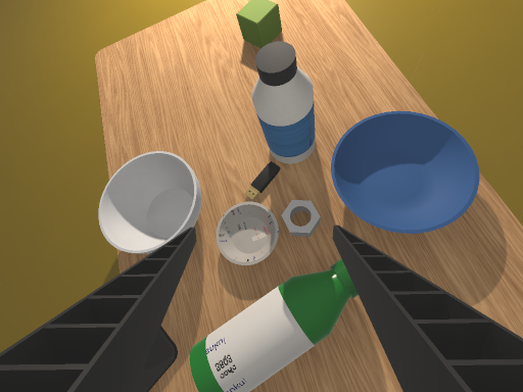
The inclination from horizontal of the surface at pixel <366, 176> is 0 degrees.
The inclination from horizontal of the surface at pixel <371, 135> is 47 degrees.
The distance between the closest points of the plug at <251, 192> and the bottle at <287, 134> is 0.7 centimetres.
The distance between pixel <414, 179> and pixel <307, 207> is 10.7 centimetres.
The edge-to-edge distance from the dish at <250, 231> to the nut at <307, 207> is 0.6 centimetres.
